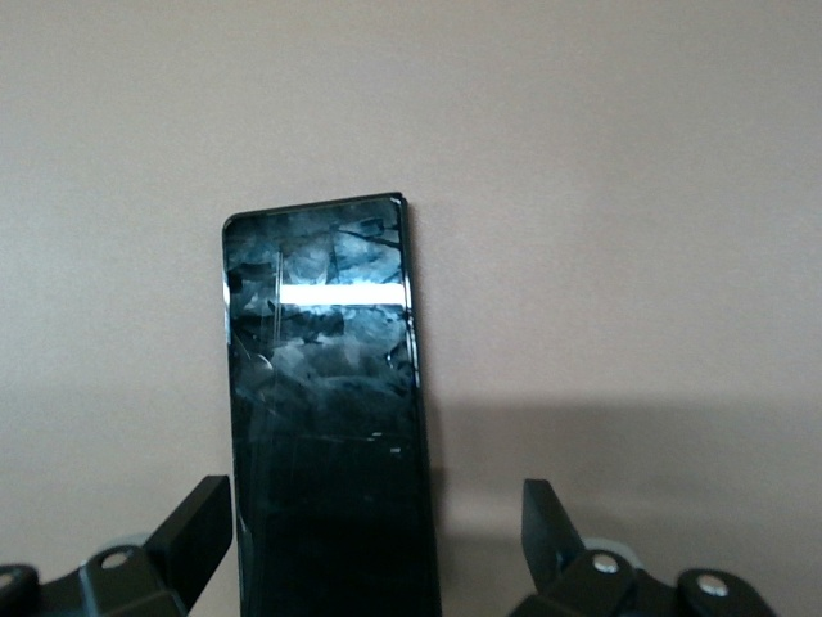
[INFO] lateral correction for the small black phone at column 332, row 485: left
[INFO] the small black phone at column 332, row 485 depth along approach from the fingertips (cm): 1.7
